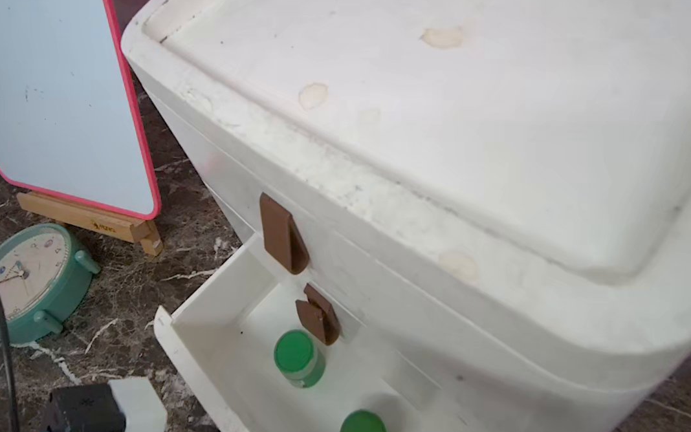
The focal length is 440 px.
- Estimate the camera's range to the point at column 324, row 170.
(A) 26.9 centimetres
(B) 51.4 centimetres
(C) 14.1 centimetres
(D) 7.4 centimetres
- C
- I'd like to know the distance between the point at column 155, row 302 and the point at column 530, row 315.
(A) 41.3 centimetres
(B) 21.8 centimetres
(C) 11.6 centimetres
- A
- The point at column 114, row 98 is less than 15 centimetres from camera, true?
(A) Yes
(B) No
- B
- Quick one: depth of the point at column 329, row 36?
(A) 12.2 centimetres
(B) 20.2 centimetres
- B
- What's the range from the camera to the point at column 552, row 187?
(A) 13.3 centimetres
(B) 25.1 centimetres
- A
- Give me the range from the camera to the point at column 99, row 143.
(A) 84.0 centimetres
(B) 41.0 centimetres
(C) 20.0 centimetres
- B
